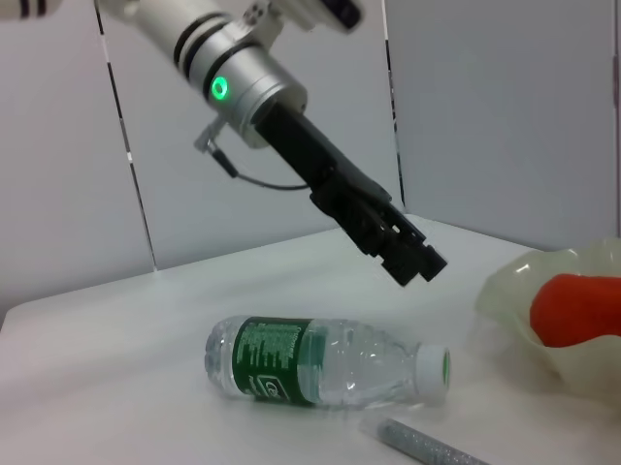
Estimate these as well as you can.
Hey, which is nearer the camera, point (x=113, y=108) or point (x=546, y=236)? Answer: Point (x=546, y=236)
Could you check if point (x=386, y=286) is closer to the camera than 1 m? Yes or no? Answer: Yes
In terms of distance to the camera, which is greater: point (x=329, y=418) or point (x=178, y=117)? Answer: Point (x=178, y=117)
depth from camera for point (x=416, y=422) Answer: Approx. 0.389 m
